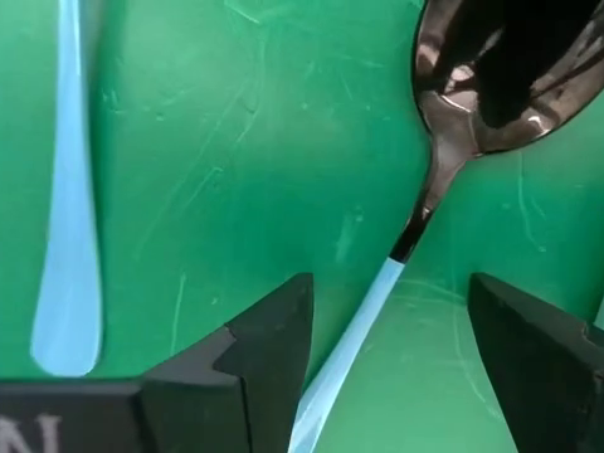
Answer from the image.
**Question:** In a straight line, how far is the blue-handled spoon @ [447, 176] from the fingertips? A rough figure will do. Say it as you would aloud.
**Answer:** three centimetres

